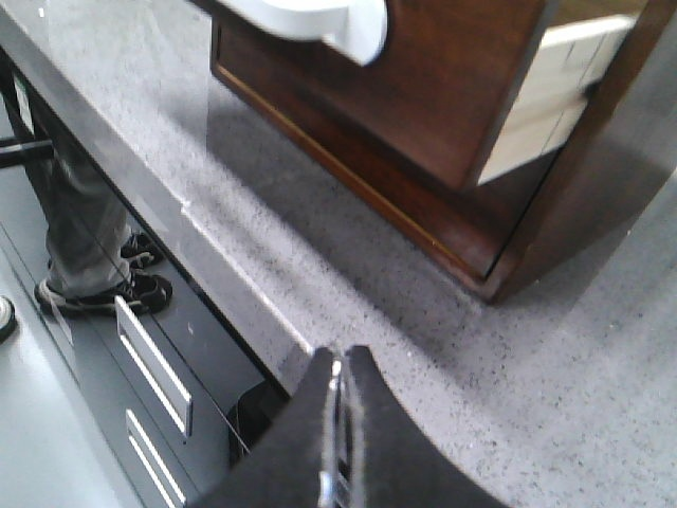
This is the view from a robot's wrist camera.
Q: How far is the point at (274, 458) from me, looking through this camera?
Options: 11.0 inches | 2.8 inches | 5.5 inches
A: 2.8 inches
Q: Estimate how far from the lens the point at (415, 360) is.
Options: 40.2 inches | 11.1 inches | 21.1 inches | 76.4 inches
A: 11.1 inches
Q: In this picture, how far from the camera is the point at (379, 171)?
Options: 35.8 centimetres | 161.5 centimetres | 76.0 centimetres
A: 35.8 centimetres
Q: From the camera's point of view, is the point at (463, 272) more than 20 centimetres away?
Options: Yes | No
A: Yes
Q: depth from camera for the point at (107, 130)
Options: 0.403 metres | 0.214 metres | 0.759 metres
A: 0.403 metres
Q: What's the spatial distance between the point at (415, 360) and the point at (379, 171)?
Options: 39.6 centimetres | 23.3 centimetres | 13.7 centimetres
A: 13.7 centimetres
